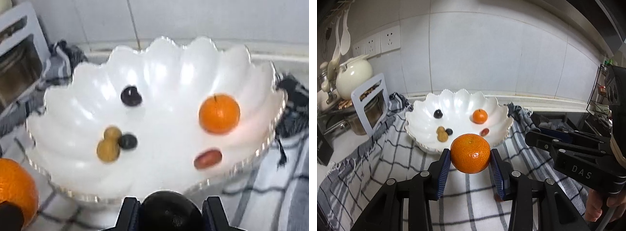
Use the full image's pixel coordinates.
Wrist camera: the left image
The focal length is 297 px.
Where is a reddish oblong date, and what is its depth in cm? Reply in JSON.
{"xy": [208, 158], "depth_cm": 29.1}
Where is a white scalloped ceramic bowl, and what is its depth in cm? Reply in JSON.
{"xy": [70, 94], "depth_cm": 37.7}
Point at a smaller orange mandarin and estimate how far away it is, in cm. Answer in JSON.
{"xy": [219, 113], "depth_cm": 31.8}
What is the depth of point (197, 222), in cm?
11.5
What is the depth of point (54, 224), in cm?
27.8
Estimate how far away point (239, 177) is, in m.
0.285
